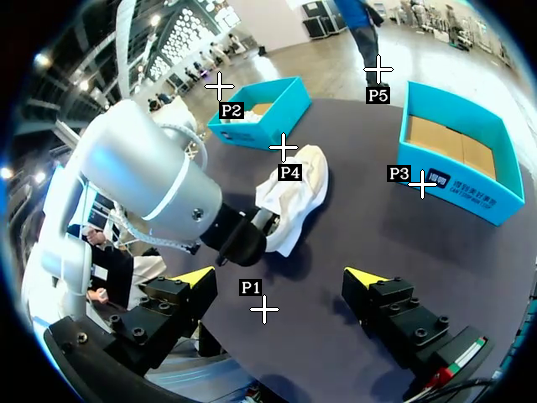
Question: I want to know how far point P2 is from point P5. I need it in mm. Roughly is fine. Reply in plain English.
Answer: Around 4339 mm, point to point.

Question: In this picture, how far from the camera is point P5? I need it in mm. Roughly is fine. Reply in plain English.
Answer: Close to 1774 mm.

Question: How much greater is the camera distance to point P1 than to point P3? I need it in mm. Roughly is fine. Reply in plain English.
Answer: 80 mm behind.

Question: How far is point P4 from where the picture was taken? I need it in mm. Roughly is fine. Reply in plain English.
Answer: About 613 mm from the camera.

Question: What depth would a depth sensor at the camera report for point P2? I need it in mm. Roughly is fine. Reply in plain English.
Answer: Approximately 4153 mm.

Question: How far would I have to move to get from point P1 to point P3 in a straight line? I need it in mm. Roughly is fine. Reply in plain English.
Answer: That's roughly 500 mm.

